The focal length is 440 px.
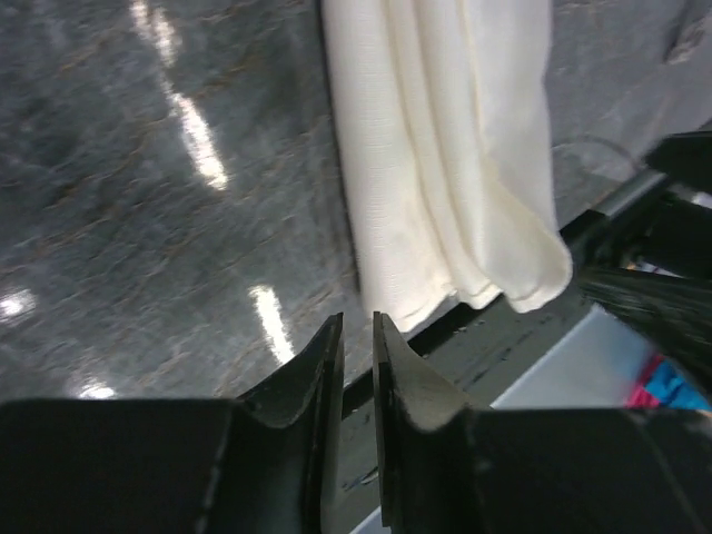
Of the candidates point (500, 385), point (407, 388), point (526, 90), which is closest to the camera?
point (407, 388)

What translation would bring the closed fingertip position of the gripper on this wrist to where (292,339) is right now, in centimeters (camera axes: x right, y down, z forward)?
(-2.9, 1.2, 3.8)

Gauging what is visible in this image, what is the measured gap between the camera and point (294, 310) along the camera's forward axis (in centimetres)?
18.0

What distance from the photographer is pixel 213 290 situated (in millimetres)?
152

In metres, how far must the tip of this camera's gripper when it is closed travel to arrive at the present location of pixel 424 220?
0.056

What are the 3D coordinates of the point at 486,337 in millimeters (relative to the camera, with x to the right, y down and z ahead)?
(86, 48, 303)

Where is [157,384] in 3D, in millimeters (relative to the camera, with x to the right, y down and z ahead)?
(-73, 41, 154)

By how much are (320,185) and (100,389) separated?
10.2 centimetres

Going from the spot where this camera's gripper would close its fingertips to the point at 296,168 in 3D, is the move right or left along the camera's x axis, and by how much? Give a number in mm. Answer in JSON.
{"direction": "left", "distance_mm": 21}

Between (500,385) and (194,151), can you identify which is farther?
(500,385)

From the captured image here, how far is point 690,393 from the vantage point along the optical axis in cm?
73.7

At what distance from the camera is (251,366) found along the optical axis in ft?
0.589

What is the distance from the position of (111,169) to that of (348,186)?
2.99 inches

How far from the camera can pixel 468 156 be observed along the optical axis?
153 mm

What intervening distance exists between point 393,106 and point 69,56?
3.53 inches

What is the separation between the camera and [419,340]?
0.840ft

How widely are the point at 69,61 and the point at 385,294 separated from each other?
0.127 m

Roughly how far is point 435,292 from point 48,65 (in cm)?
15.8

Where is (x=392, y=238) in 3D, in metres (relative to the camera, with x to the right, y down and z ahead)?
(0.012, -0.012, 0.170)

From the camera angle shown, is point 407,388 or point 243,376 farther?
point 243,376

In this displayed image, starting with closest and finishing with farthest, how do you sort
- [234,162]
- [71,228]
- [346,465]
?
[71,228]
[234,162]
[346,465]

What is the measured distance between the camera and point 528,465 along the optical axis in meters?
0.032

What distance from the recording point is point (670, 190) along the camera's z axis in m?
0.381

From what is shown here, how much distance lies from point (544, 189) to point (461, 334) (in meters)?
0.121

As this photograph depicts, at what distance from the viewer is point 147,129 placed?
0.384 feet

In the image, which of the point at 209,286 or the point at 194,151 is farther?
the point at 209,286

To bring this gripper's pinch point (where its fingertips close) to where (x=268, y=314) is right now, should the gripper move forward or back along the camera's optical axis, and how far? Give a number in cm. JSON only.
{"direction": "forward", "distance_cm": 2.3}
